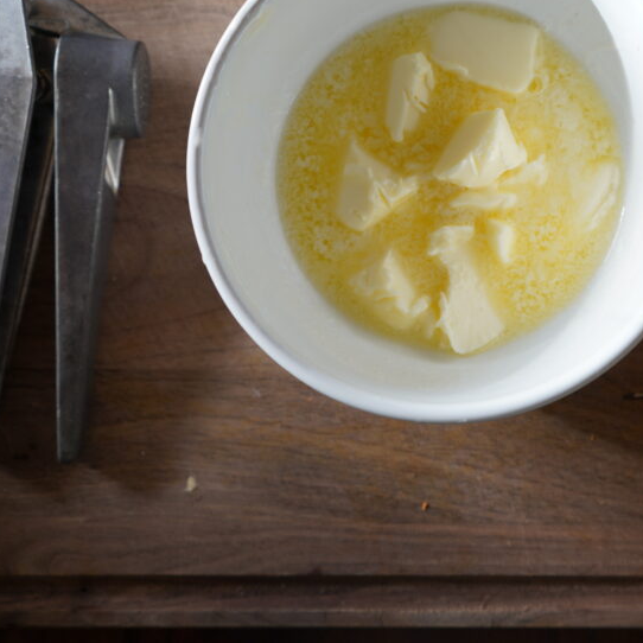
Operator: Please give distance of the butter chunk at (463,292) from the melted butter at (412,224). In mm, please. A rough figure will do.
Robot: 27 mm
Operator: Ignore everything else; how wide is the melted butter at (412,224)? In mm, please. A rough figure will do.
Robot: 109 mm
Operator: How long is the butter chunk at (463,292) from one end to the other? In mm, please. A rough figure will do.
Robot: 39 mm
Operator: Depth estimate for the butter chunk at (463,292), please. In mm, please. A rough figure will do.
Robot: 381 mm
